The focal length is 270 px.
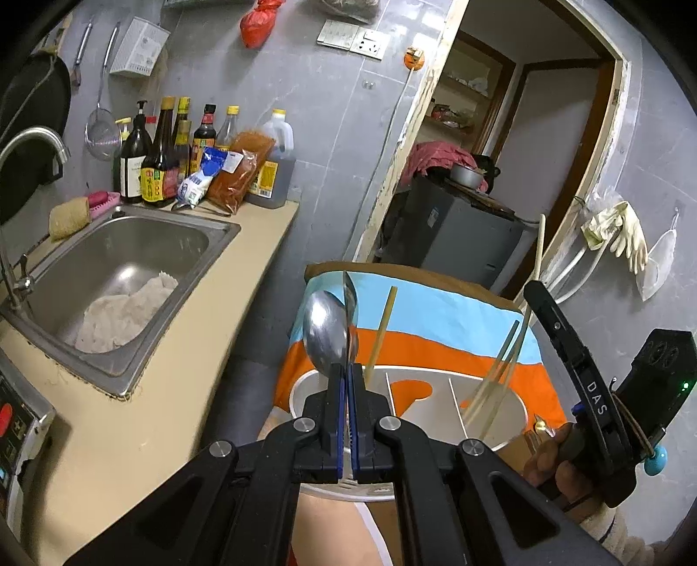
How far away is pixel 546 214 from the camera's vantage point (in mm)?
998

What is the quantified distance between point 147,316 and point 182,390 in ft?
0.910

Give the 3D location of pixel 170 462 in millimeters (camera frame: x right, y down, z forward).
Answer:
(-154, 141, 170)

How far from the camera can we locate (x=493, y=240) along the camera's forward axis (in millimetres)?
1160

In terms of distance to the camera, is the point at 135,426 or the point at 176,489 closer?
the point at 176,489

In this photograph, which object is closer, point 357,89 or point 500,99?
point 357,89

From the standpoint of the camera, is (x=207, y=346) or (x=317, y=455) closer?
(x=317, y=455)

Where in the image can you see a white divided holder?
[404, 417]

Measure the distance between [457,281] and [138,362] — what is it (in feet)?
1.960

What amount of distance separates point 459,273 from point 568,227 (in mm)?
626

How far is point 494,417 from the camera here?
0.189m

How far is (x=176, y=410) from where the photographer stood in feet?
0.687

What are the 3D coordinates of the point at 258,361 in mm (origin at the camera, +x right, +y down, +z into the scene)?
(-376, 255, 1122)

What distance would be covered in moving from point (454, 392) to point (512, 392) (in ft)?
0.177

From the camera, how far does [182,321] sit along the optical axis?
29.3cm

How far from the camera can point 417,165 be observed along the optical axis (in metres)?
1.567

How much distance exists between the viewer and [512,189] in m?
1.292

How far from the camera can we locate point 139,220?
44.6 centimetres
